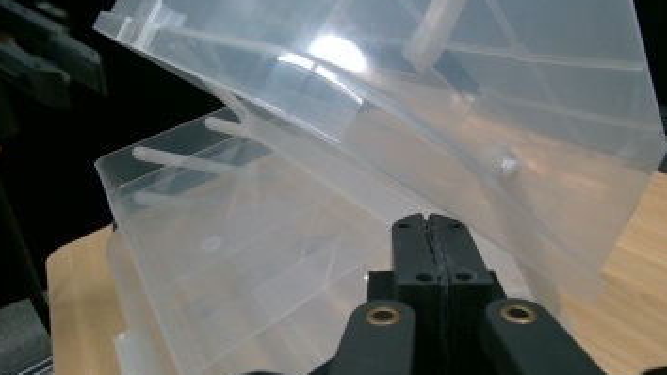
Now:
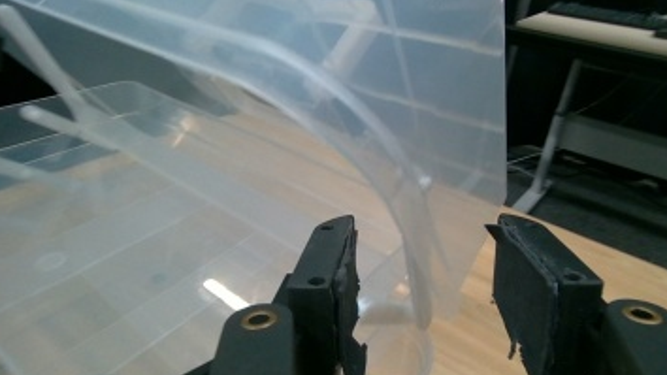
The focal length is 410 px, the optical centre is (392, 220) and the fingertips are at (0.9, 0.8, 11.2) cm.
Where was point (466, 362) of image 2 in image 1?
[622, 357]
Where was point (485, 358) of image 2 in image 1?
[650, 356]
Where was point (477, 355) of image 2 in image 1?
[641, 351]
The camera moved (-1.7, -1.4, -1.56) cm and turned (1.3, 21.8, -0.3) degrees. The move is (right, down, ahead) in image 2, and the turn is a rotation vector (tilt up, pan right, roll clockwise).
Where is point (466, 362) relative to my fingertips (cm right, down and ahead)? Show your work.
Same point in image 1: (622, 357)
Lens distortion: small, but the point shifts too little to triangulate reliably
Estimated depth ≈ 34.1 cm
Right of the camera = (x - centre x) × depth / focal length = (466 - 392) × 34.1 / 410 = 6.2 cm
Down from the camera = (y - centre y) × depth / focal length = (362 - 220) × 34.1 / 410 = 11.8 cm
From the fingertips = (right, down, depth) - fingertips = (6.2, 11.8, 34.1) - (0.9, 0.8, 11.2) = (5.3, 11.0, 22.9) cm
Would the fingertips close on that exact spot? no
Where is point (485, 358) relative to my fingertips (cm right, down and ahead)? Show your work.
Same point in image 1: (650, 356)
Lens distortion: small, but the point shifts too little to triangulate reliably
Estimated depth ≈ 34.6 cm
Right of the camera ≈ 7.9 cm
Down from the camera ≈ 11.8 cm
From the fingertips = (right, down, depth) - fingertips = (7.9, 11.8, 34.6) - (0.9, 0.8, 11.2) = (7.0, 11.0, 23.4) cm
Would the fingertips close on that exact spot? no
